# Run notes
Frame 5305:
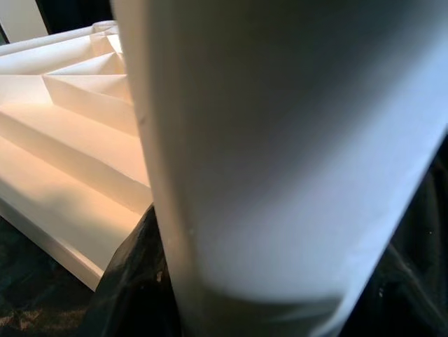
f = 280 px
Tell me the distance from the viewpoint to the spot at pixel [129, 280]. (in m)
0.058 m
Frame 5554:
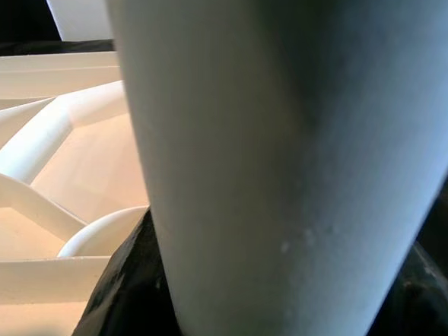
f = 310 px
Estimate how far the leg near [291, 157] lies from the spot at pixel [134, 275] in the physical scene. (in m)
0.039 m
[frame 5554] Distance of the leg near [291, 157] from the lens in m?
0.048 m
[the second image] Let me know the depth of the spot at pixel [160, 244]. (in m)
0.063 m
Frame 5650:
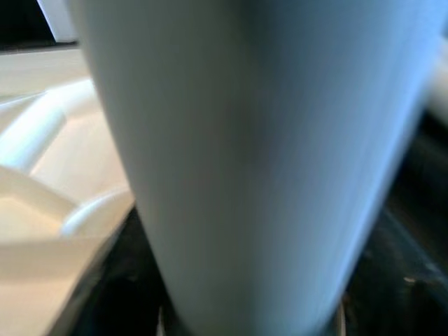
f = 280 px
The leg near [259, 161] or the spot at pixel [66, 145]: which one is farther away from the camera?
the spot at pixel [66, 145]
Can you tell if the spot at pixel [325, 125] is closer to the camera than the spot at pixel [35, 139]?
yes
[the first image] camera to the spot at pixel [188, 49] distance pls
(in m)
0.045 m
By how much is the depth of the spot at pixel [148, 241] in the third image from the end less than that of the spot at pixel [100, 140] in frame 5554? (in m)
0.170 m
